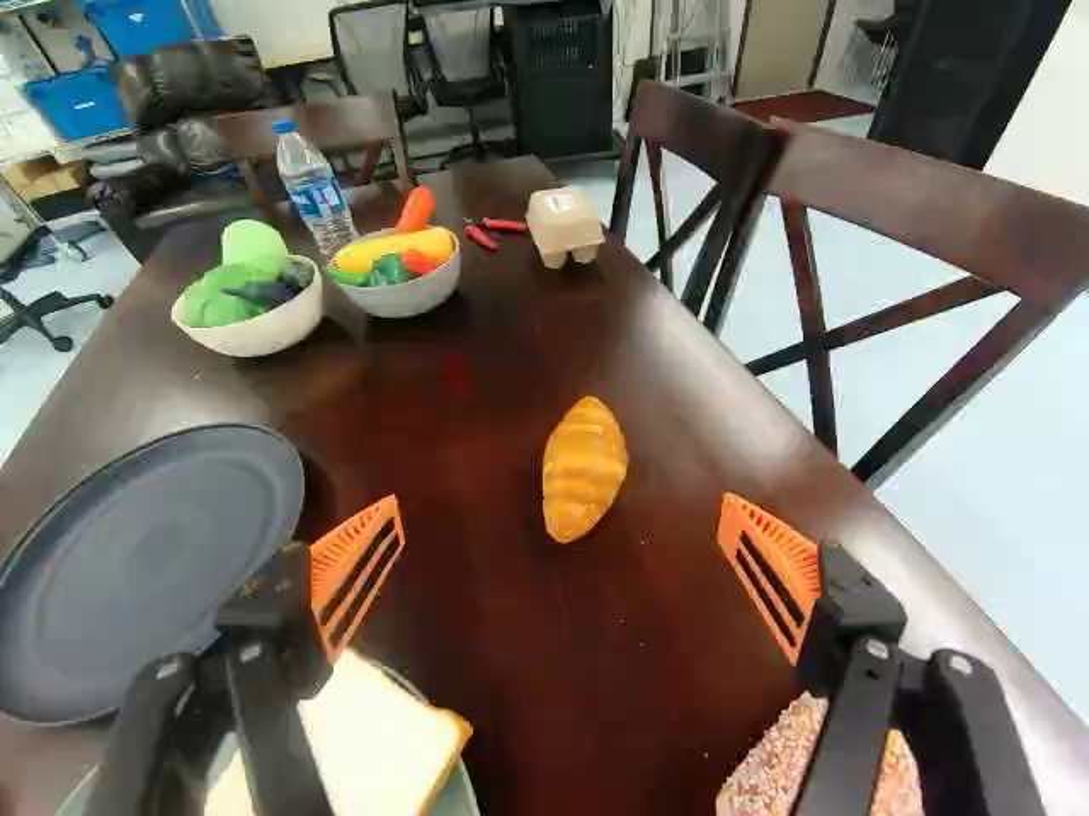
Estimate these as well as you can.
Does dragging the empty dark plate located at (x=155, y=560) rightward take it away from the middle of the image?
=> no
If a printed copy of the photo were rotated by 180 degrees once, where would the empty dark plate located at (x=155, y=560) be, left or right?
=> right
